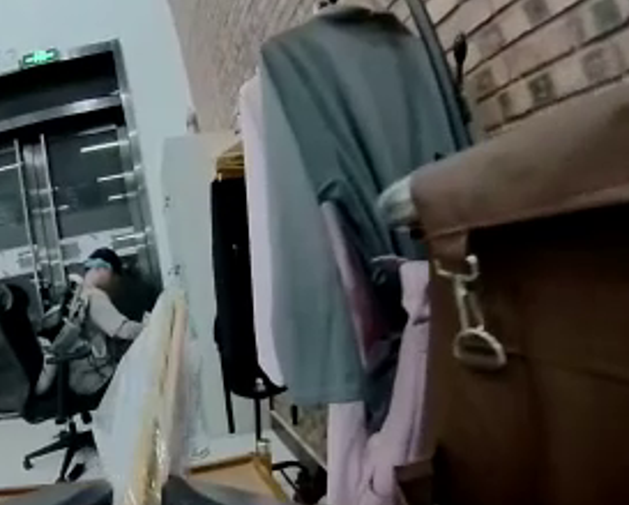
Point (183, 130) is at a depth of 294.5cm.
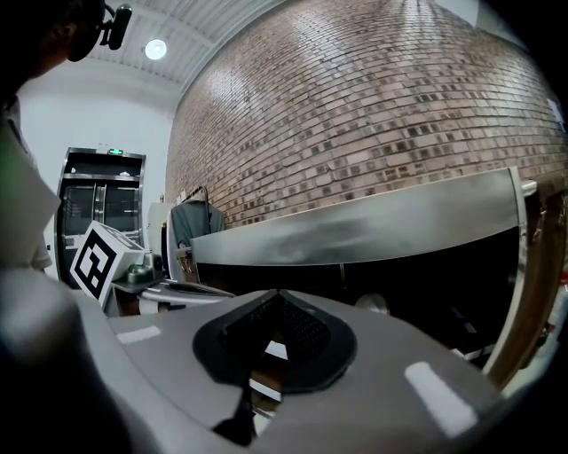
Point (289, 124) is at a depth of 75.8cm.
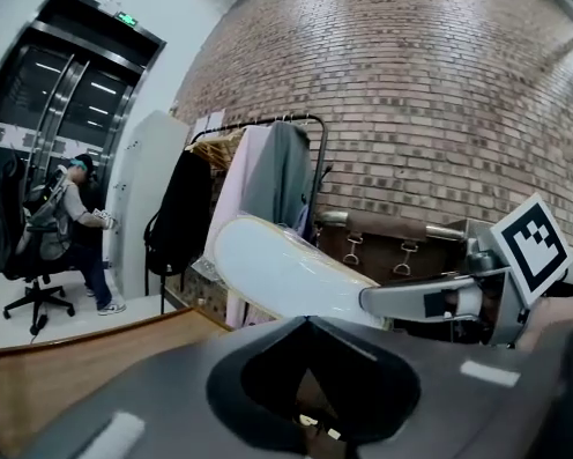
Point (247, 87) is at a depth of 128.0cm.
